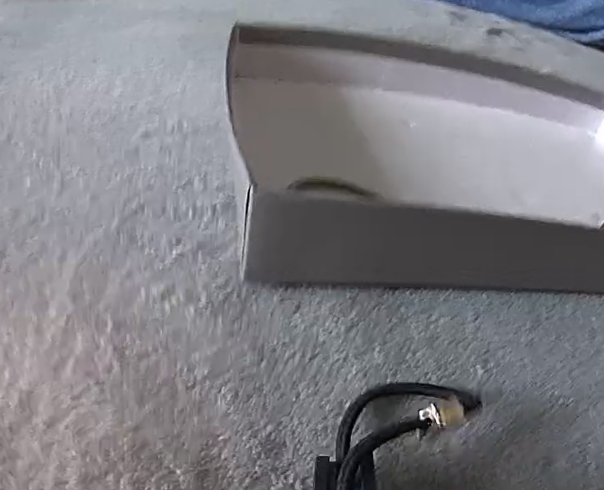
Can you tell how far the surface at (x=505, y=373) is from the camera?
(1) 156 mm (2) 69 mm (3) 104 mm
1

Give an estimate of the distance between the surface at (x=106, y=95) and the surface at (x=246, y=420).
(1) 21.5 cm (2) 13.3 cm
1

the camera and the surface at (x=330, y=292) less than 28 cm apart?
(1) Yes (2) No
1

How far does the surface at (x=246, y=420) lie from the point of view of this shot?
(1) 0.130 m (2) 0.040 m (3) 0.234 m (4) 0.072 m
1

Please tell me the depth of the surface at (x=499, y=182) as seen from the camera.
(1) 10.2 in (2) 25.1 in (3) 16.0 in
1

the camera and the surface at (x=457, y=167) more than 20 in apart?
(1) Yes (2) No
2

